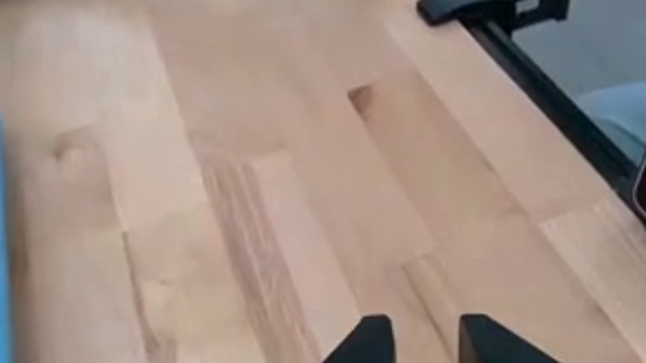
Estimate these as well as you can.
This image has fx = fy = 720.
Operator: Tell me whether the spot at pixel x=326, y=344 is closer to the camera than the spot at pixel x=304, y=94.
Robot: yep
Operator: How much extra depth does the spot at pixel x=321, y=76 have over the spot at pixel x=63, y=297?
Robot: 9.4 cm
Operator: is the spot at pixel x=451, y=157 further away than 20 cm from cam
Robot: yep
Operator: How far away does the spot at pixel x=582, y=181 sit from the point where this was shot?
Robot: 34.5 cm
